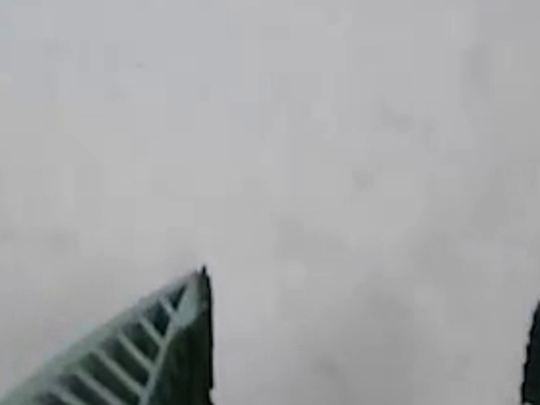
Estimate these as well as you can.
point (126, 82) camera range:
21.6 cm.
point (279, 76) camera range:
20.7 cm.
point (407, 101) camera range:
19.6 cm.
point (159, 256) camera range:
18.9 cm.
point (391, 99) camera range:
19.7 cm.
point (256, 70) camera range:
20.9 cm.
